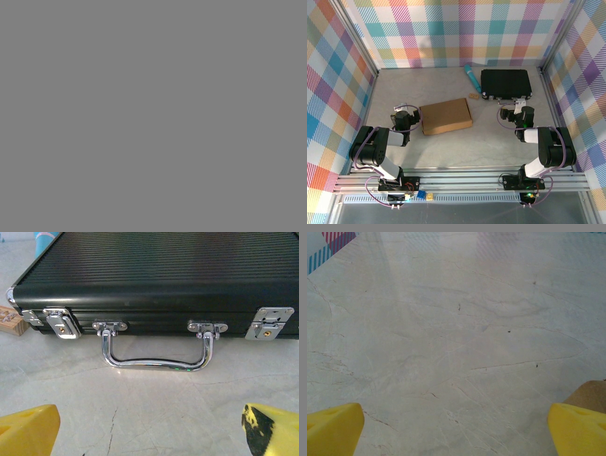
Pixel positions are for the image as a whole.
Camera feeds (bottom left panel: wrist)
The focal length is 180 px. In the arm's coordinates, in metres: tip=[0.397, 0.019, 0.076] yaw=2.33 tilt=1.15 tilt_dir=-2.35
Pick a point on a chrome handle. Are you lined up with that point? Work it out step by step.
Chrome handle: at (155, 361)
Going straight down, the gripper lands at: (156, 441)
Error right in the image ≈ 0.002 m
Error up in the image ≈ 0.068 m
Image right, in the arm's axes = (cos(yaw), sin(yaw)) = (cos(2.33), sin(2.33)) = (-0.688, 0.725)
Image up, in the arm's axes = (-sin(yaw), cos(yaw)) = (-0.725, -0.688)
Move = error right × image right + error up × image up = 0.002 × (-0.688, 0.725) + 0.068 × (-0.725, -0.688) = (-0.051, -0.045) m
Goal = tip + move = (0.397, 0.019) + (-0.051, -0.045) = (0.346, -0.026) m
Length of the move = √((-0.051)² + (-0.045)²) = 0.068 m
Lined up (within 0.02 m)? 0.068 ≥ 0.02, so no
